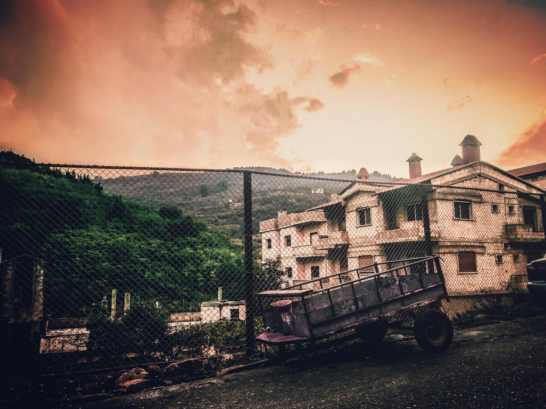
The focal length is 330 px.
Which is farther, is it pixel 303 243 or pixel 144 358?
pixel 303 243

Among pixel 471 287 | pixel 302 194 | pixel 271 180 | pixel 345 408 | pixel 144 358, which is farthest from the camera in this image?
pixel 302 194

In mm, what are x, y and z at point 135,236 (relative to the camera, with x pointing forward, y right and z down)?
(35594, -14923, 3503)

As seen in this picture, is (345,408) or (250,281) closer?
(345,408)

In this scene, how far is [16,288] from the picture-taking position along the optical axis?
186 inches

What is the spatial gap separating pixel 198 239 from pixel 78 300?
19.1 metres

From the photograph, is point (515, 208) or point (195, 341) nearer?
point (195, 341)

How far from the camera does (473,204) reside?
2352cm

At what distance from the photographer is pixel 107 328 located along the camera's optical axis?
5262mm

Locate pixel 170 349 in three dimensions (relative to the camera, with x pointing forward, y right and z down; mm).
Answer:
(4887, -1523, 2163)

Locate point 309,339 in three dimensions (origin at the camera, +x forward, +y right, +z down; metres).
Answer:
(4.04, 0.45, 1.66)

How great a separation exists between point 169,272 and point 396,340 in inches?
1158

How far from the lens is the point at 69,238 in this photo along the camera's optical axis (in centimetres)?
2898

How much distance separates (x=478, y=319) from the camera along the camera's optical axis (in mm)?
7266

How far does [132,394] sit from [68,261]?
27.5m

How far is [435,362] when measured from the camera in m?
4.39

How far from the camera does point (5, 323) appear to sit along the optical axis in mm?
4375

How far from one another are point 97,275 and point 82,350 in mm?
24830

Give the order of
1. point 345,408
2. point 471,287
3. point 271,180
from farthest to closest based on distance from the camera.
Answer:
point 471,287 → point 271,180 → point 345,408

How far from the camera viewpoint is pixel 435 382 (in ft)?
11.9

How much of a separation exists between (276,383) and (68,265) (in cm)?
2700

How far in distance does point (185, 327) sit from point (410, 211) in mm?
21288

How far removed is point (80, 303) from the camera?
1925cm
